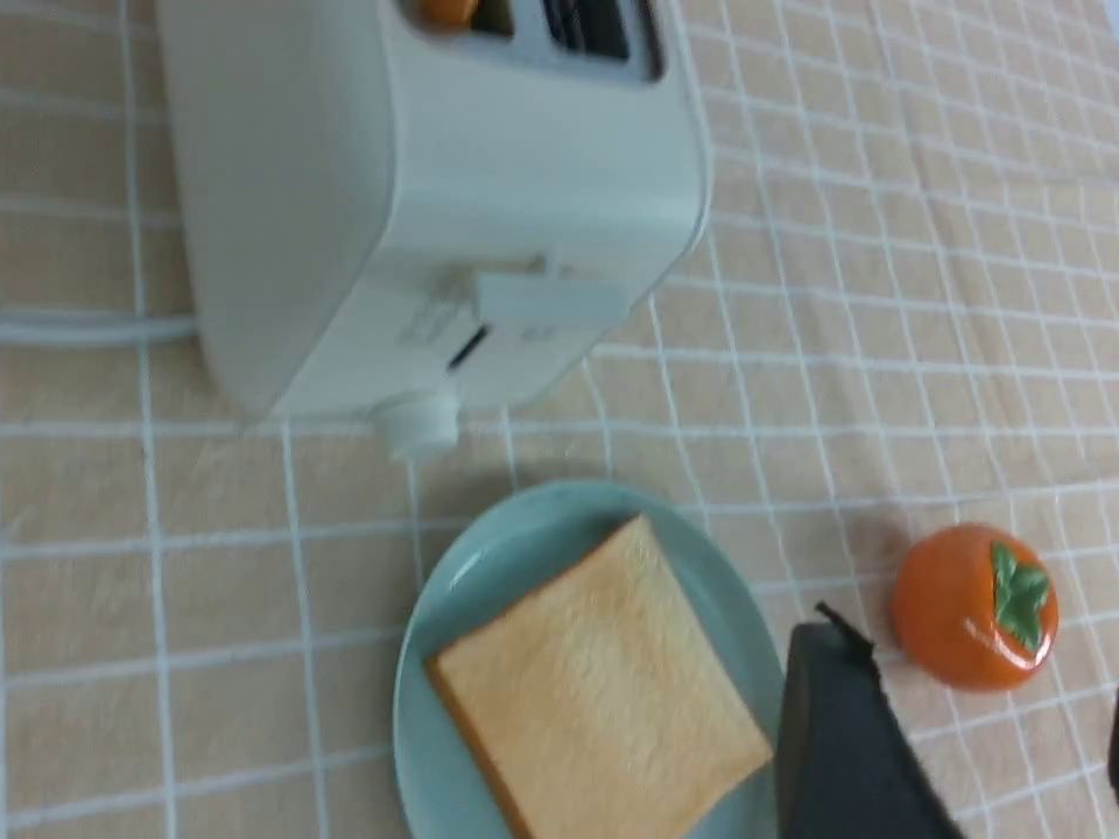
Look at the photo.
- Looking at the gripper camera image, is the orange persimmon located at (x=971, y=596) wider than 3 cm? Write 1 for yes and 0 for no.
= 1
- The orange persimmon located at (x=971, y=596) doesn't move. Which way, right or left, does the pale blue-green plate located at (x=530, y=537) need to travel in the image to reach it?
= right
